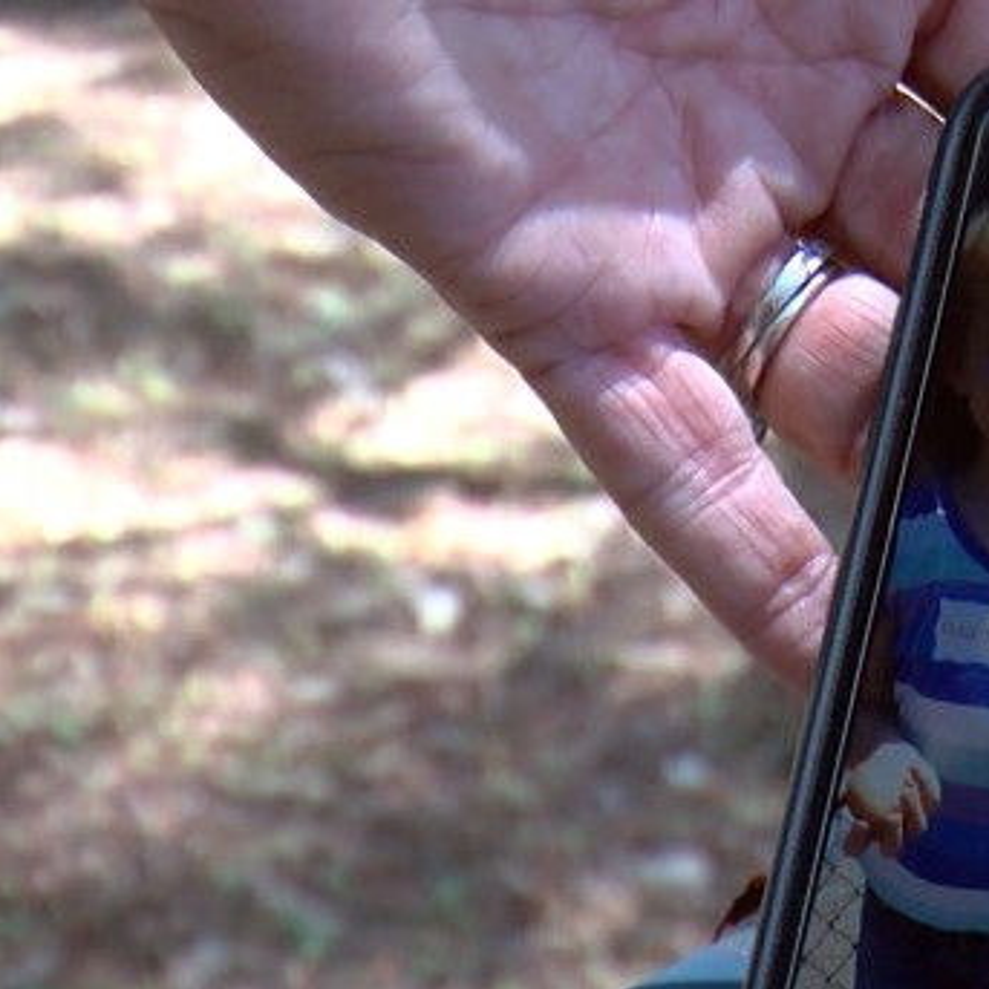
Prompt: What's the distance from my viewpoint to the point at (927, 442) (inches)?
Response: 17.1 inches

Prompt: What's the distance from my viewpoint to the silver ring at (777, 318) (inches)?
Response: 20.4 inches

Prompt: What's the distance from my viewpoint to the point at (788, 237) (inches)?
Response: 20.8 inches

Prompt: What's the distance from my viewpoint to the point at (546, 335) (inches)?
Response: 20.2 inches

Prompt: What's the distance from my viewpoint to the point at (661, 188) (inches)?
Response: 20.6 inches

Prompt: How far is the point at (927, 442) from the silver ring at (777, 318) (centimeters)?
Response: 8.8 centimeters

